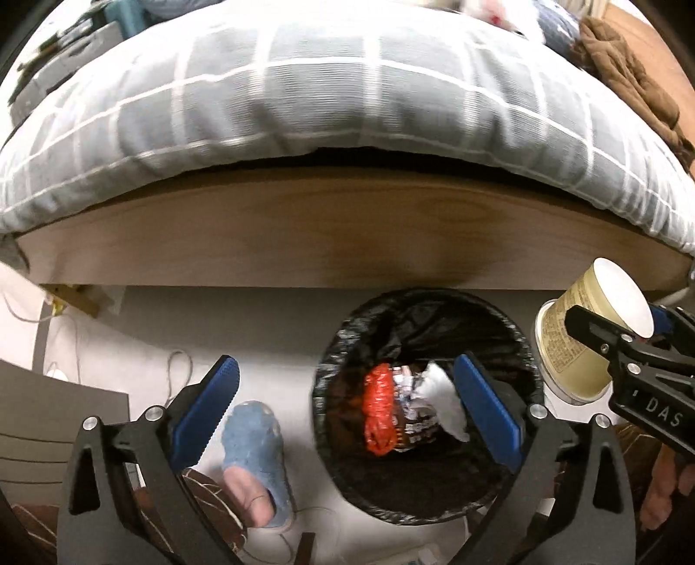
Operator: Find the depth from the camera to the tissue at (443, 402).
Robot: 37.4 cm.
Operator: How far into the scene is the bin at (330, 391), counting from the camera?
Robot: 26.4 cm.
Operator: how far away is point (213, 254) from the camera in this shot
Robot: 23.6 cm.
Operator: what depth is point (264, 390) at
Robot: 49.0 cm.
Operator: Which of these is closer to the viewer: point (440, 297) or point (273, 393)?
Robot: Point (440, 297).
